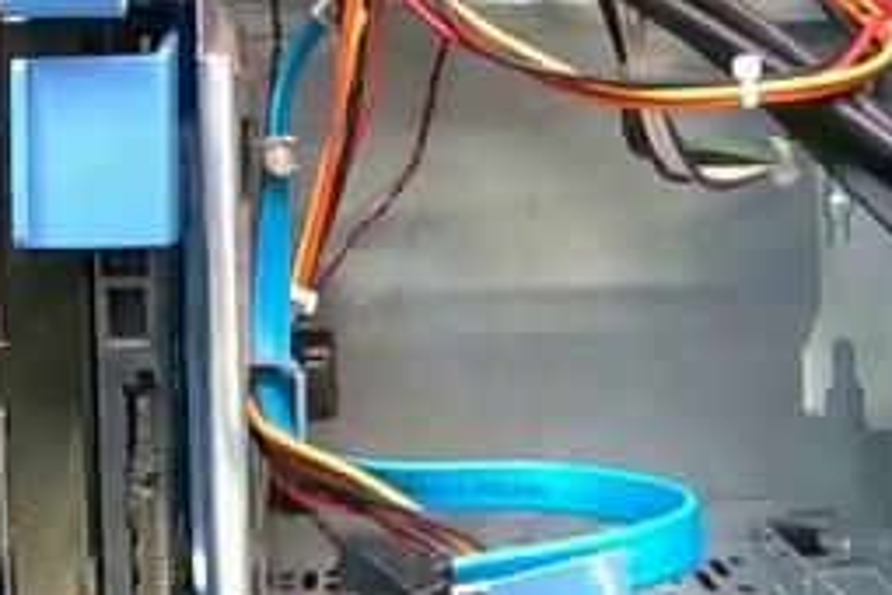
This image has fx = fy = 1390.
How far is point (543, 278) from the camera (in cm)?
34.8
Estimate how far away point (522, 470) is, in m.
0.231
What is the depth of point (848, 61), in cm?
25.0
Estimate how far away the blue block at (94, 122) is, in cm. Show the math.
Real span ≈ 2.6 cm
Edges: (93, 56), (98, 245)
Span in pixels = √((98 − 93)² + (245 − 56)²) = 189 px
Distance = focal length × real span / span in pixels = 1390 × 2.6 / 189 = 19.1 cm
